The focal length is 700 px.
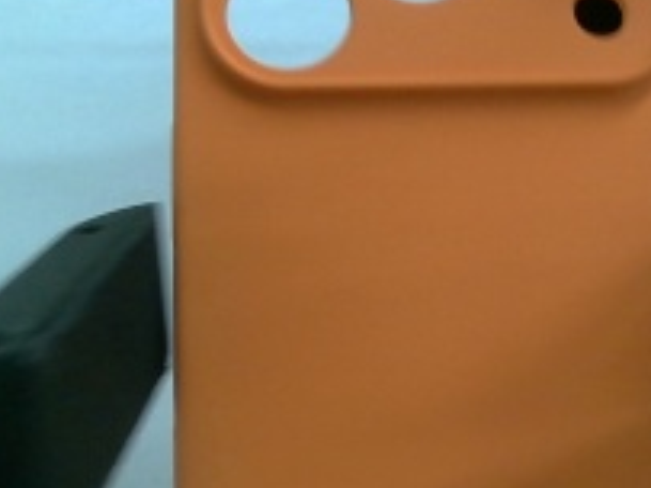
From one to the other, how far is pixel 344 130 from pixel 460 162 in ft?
0.053

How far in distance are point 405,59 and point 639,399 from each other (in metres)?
0.056

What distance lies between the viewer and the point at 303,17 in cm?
37.5

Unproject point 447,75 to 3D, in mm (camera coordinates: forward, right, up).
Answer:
(94, 17, 23)

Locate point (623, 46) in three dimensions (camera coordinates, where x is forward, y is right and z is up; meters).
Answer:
(0.096, 0.043, 0.028)

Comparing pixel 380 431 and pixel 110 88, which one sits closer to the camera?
pixel 380 431

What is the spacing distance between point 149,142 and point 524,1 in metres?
0.182

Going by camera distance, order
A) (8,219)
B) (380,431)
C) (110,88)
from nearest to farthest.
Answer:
(380,431)
(8,219)
(110,88)

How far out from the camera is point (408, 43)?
9.4 cm

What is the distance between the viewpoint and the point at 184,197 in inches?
3.67

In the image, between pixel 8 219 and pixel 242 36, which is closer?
pixel 8 219

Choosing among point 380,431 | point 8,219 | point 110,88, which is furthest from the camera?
point 110,88

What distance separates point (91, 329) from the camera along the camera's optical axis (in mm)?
73

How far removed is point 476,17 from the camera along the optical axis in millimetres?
95

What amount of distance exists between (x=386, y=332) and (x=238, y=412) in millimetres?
22

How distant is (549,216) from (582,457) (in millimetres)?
32

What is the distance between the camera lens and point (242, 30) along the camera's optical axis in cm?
34.2

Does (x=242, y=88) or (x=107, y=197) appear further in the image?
(x=107, y=197)

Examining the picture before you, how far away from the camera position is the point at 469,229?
9.3 centimetres

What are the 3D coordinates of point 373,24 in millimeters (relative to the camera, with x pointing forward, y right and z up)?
(95, 7, 30)

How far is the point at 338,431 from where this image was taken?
0.092 m

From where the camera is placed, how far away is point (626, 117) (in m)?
0.095
